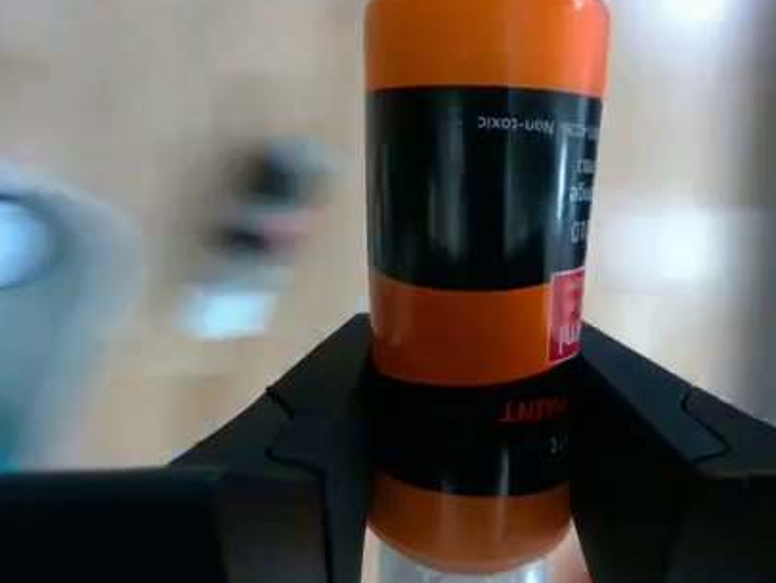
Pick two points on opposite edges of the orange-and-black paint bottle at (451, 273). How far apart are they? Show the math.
Physical size ≈ 2.9 cm
Edge pixels: (371, 273), (582, 273)
Size in pixels = 582 - 371 = 211 px
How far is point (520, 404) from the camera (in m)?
0.08
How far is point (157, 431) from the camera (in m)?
0.31
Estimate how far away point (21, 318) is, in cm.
27.9
